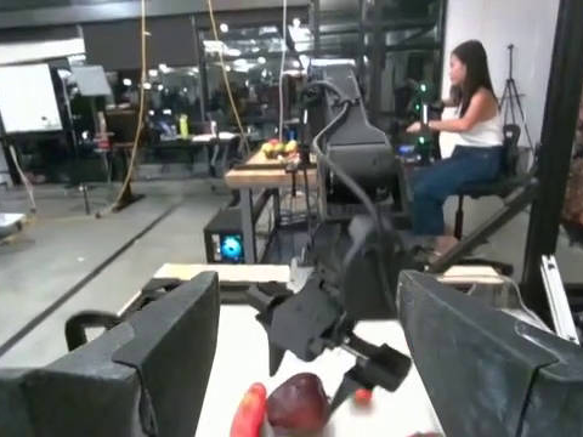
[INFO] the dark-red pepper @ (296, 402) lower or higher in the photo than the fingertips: lower
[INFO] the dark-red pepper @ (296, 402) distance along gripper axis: 26.1 centimeters
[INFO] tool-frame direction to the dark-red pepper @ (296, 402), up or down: down
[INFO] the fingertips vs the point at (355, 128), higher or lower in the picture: lower
